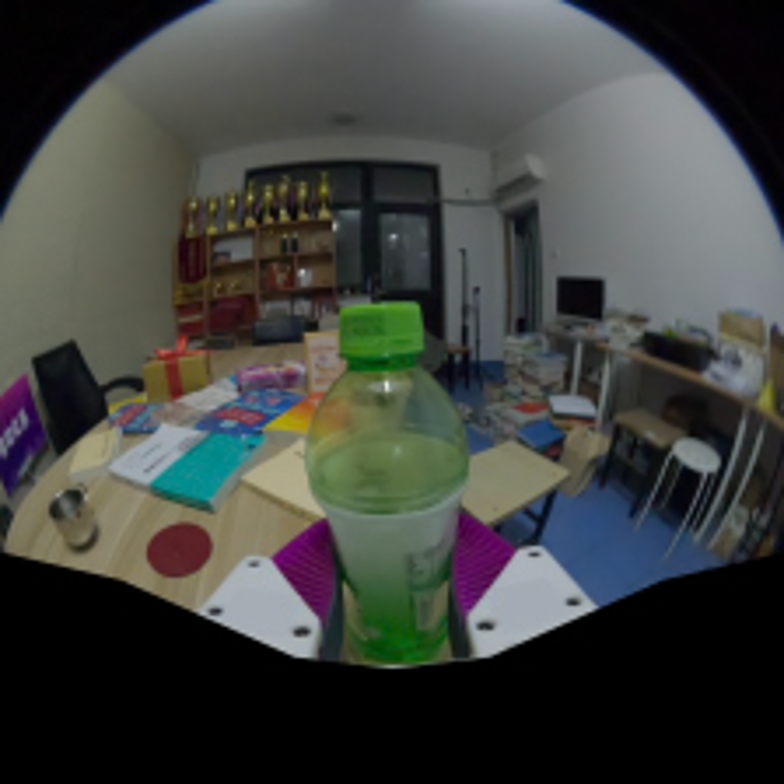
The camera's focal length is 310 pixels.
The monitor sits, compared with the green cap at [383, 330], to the right in the photo.
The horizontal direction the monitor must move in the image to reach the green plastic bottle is left.
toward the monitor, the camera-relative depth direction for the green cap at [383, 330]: farther
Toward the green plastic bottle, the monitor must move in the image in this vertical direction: down.
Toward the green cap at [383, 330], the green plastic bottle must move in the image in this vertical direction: up.
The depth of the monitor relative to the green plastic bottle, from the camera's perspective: farther.
